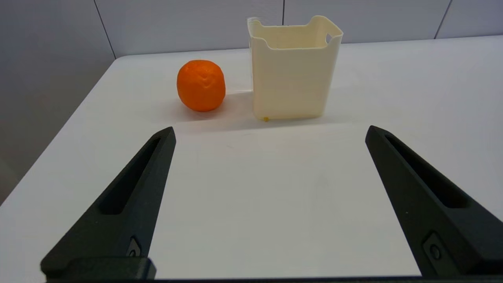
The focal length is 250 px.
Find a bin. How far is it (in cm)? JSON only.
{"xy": [292, 68], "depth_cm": 33.3}
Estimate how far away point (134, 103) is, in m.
0.432
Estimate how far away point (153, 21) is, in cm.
55.6
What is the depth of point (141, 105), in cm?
42.7
